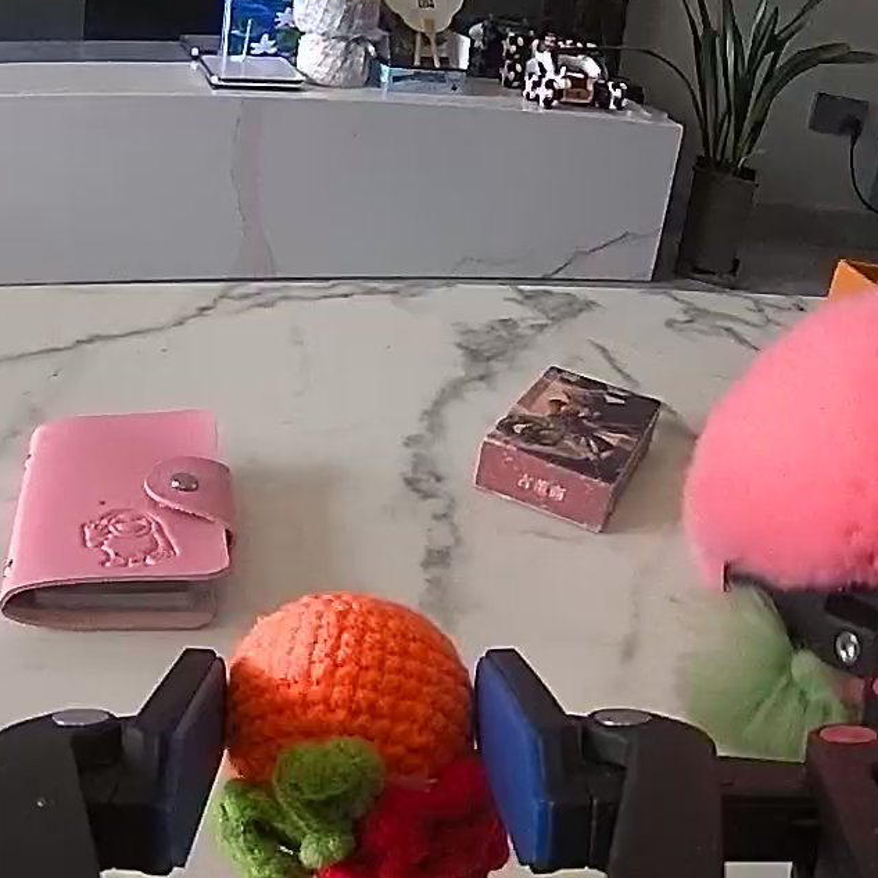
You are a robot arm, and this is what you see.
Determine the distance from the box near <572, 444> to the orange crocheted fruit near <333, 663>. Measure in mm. Approximately 289 mm.
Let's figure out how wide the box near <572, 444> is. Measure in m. Somewhere near 0.058 m.
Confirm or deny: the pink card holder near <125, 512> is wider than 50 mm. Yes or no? Yes.
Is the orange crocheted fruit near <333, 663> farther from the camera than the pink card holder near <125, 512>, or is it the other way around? The pink card holder, it's more distant.
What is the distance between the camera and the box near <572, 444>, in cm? Maybe 41.1 cm.
